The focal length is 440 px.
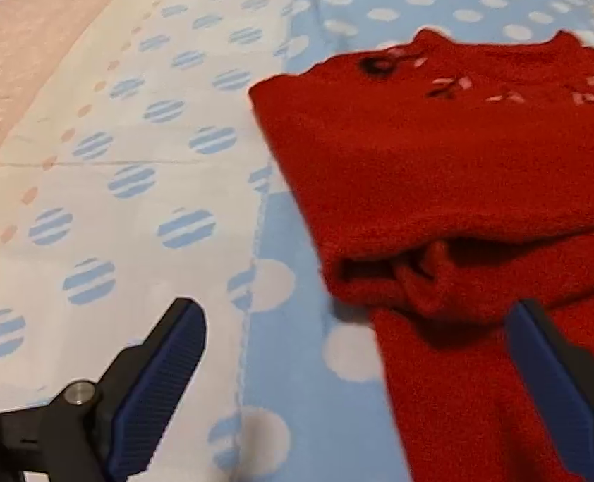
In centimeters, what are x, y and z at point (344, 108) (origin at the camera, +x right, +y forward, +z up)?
(2.7, 24.3, 7.8)

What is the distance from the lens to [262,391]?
165 millimetres

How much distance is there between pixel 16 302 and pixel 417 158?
0.722 feet

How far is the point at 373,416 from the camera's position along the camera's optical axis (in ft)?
0.502

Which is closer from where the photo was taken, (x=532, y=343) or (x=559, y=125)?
(x=532, y=343)

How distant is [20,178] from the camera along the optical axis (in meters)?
0.252

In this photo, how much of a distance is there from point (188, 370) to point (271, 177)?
0.152 meters

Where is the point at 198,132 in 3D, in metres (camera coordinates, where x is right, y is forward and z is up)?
(-0.065, 0.272, 0.069)

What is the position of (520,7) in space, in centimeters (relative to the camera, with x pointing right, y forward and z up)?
(24.4, 38.1, 25.6)

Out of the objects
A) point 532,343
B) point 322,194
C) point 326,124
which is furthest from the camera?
point 326,124

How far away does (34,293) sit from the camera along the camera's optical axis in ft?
0.640

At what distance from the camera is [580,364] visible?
0.076 meters

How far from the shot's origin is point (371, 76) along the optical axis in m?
0.287

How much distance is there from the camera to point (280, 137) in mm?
237

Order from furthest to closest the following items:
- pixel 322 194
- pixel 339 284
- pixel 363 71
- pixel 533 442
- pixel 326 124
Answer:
pixel 363 71 → pixel 326 124 → pixel 322 194 → pixel 339 284 → pixel 533 442

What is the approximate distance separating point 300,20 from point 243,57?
0.246 ft

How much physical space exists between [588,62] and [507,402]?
32.7 centimetres

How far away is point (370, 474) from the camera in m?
0.138

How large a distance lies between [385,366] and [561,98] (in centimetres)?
25.7

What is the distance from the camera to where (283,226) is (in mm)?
218

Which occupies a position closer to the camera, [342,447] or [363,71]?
[342,447]

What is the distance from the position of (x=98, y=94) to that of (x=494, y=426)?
0.342 meters
